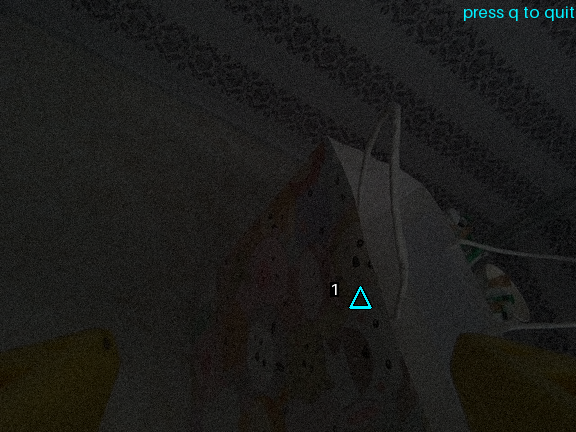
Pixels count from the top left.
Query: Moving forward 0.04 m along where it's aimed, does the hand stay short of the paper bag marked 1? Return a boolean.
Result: True
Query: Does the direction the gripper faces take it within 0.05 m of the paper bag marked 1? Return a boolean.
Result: False
